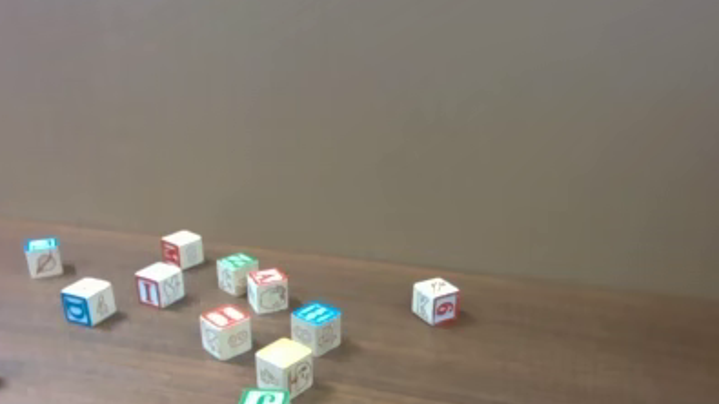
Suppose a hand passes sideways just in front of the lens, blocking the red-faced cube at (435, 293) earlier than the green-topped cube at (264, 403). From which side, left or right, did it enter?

right

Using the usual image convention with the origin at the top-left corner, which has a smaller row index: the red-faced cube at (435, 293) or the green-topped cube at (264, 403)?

the red-faced cube

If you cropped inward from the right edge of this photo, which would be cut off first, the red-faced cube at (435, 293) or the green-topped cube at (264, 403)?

the red-faced cube

